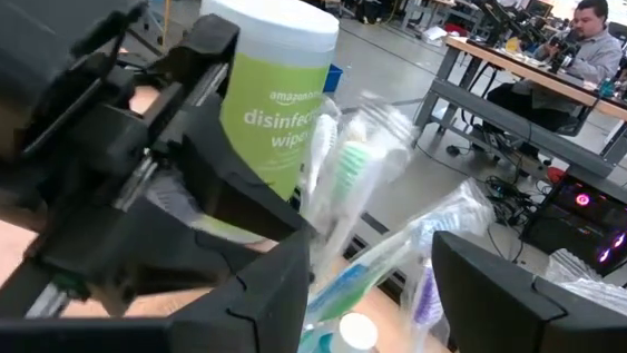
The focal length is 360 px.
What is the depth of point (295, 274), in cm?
8.3
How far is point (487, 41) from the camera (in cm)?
234.9
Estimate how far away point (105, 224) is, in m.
0.119
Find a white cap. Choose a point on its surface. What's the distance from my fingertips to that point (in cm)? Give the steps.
Where the fingertips would meet: pixel (370, 243), depth ≈ 10.9 cm
White cap: pixel (354, 336), depth ≈ 18.8 cm
Forward = object depth - fingertip depth = 18.8 - 10.9 = 7.9 cm
Right of the fingertips ≈ -0.1 cm
Down from the fingertips ≈ 6.3 cm
Distance = sqrt(forward^2 + right^2 + down^2) = sqrt(7.9^2 + (-0.1)^2 + 6.3^2) = 10.1 cm
